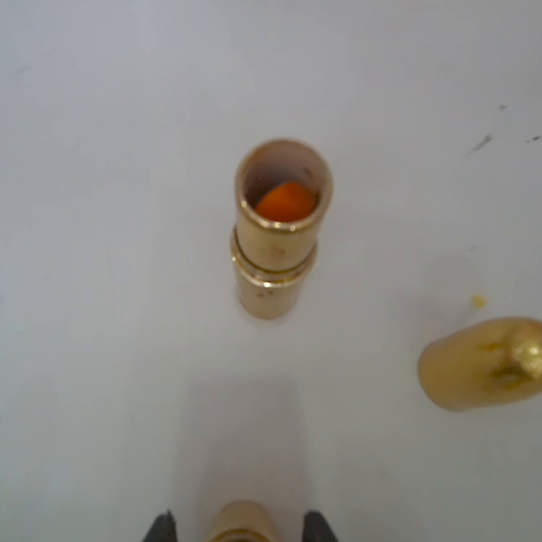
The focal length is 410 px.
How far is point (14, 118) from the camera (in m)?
0.14
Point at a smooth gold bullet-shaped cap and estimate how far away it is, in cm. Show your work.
Pixel: (498, 362)
Edges: (482, 322), (502, 404)
Span in the image = √((502 − 482)² + (404 − 322)²) = 84 px
Physical span ≈ 1.8 cm
Depth = focal length × physical span ÷ span in the image = 410 × 1.8 ÷ 84 = 8.8 cm
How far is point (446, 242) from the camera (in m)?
0.13
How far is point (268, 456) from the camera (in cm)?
11.4
